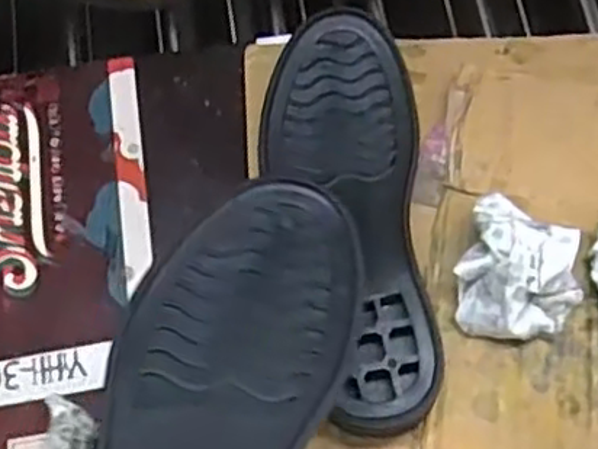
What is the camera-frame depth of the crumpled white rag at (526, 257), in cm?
39.5
